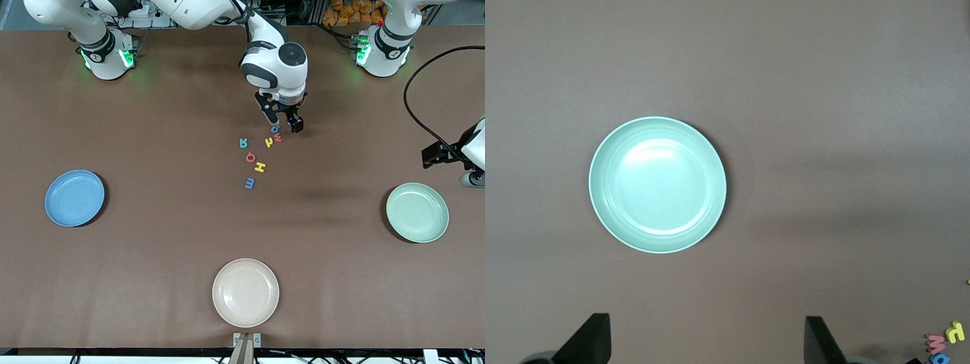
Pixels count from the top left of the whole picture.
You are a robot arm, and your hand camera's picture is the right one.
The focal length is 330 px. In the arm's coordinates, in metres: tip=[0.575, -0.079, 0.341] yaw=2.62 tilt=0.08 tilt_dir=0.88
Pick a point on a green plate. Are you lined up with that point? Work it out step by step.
Green plate: pixel (657, 184)
Going straight down, the gripper lands at: (725, 210)
Error right in the picture ≈ -0.101 m
Error up in the picture ≈ 0.041 m
Picture right, in the arm's axes = (cos(yaw), sin(yaw)) = (cos(2.62), sin(2.62)) = (-0.867, 0.498)
Picture up, in the arm's axes = (-sin(yaw), cos(yaw)) = (-0.498, -0.867)
Move = error right × picture right + error up × picture up = -0.101 × (-0.867, 0.498) + 0.041 × (-0.498, -0.867) = (0.067, -0.086) m
New position = tip + move = (0.575, -0.079) + (0.067, -0.086) = (0.642, -0.165) m
Length of the move = √(0.067² + (-0.086)²) = 0.109 m
Lined up (within 0.02 m)? 0.109 ≥ 0.02, so no
